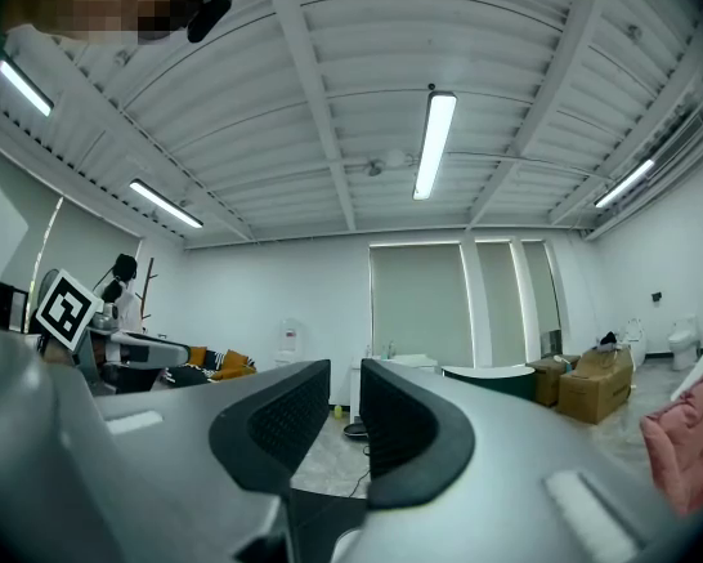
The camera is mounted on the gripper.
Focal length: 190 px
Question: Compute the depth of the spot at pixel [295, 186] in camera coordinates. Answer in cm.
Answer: 216.7

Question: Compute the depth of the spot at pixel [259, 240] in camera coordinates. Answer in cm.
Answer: 314.3

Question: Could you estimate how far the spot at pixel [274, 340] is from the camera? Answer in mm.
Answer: 2862

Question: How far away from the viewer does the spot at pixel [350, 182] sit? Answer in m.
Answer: 2.131

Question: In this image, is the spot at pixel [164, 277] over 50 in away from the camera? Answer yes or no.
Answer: yes

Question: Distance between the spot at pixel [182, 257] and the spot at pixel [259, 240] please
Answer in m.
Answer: 2.137

